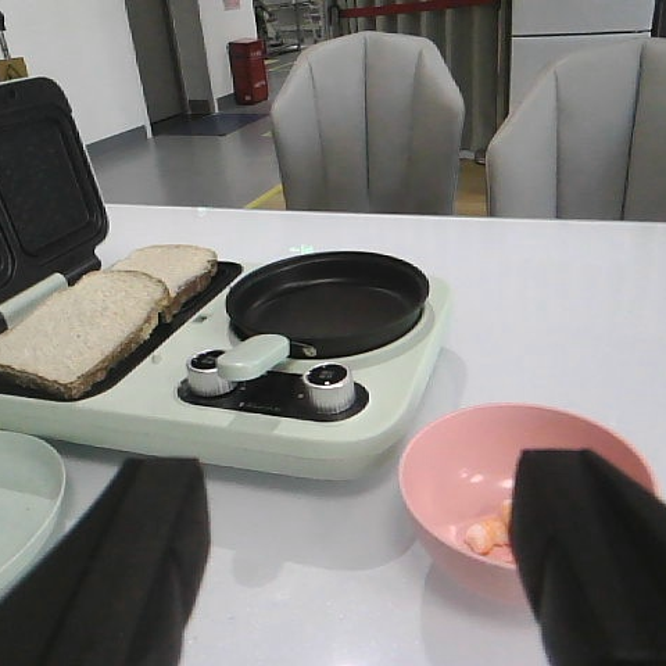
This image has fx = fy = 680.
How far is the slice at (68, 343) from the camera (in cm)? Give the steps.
Actual size ≈ 13.2 cm
Edges: (16, 382), (157, 279)
Size in pixels = sqrt((157 - 16)^2 + (382 - 279)^2) = 175 px
Depth = focal length * actual size / size in pixels = 680 * 13.2 / 175 = 51.3 cm
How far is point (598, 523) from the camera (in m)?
0.085
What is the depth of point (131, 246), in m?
0.912
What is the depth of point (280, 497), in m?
0.447
